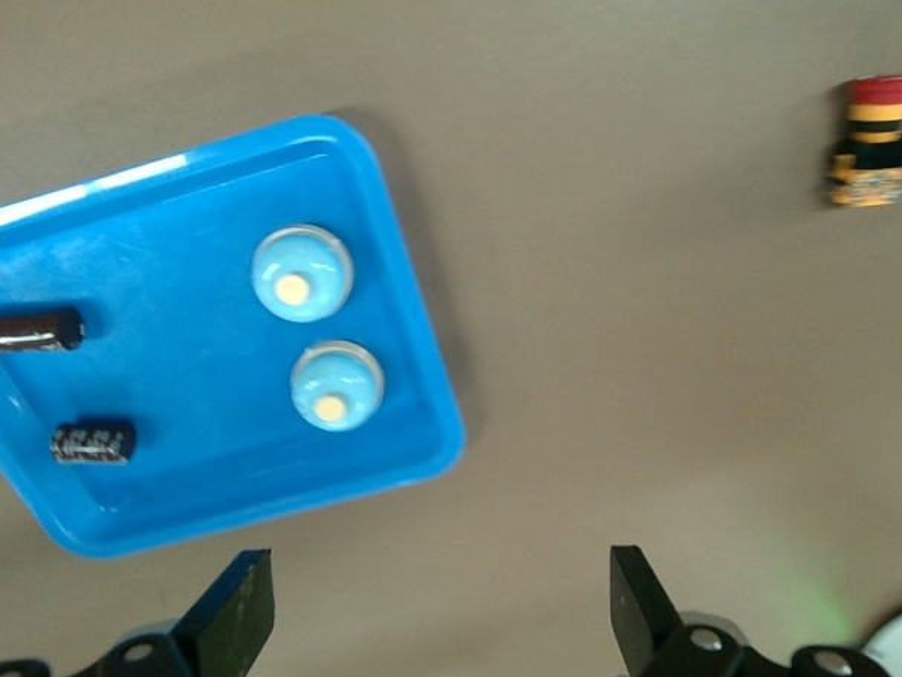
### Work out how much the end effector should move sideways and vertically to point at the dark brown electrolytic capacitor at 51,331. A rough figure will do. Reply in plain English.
Just 0.27 m to the left and 0.05 m up.

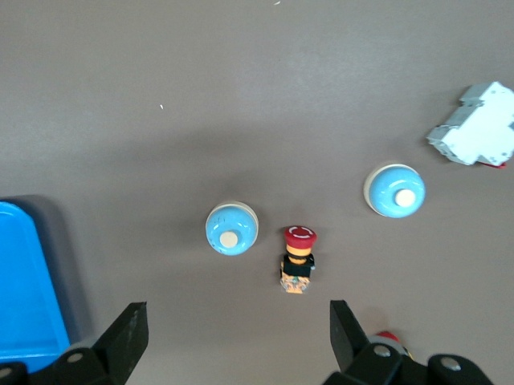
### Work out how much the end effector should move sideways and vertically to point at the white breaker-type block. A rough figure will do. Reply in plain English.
Just 0.24 m to the right and 0.10 m up.

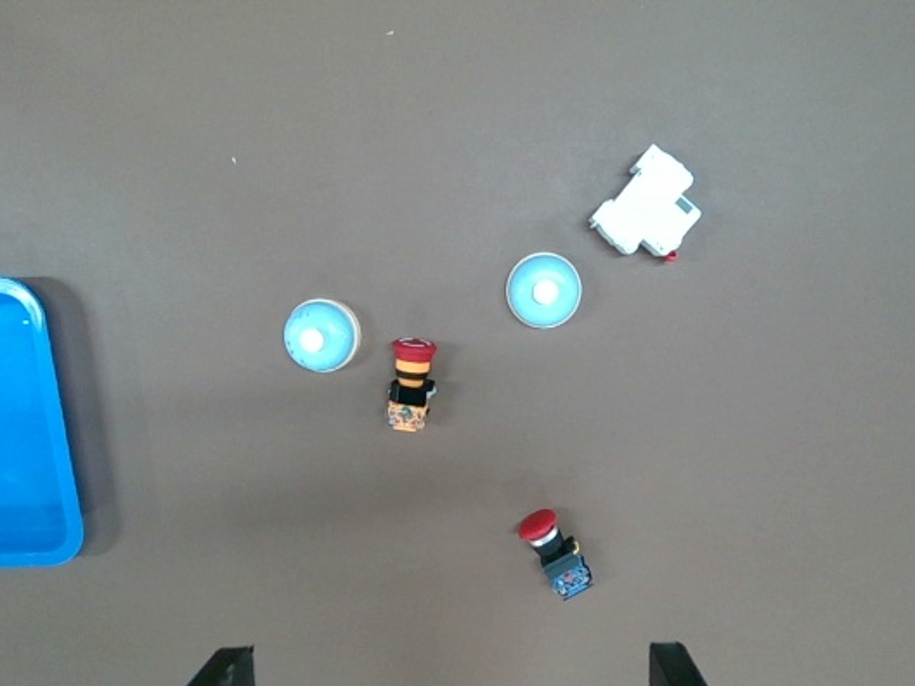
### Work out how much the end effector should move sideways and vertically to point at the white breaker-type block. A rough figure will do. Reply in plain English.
Just 0.14 m to the right and 0.18 m up.

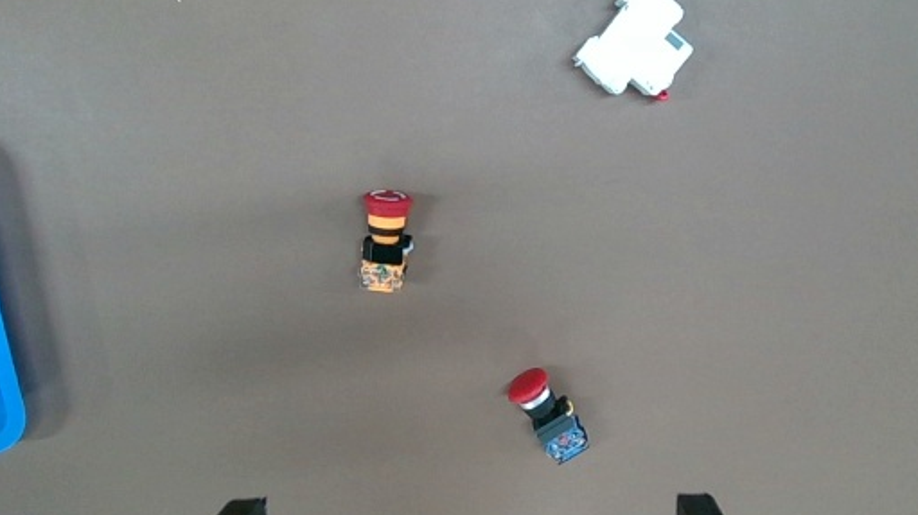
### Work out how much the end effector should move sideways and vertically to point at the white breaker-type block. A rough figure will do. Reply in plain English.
Just 0.10 m to the right and 0.17 m up.

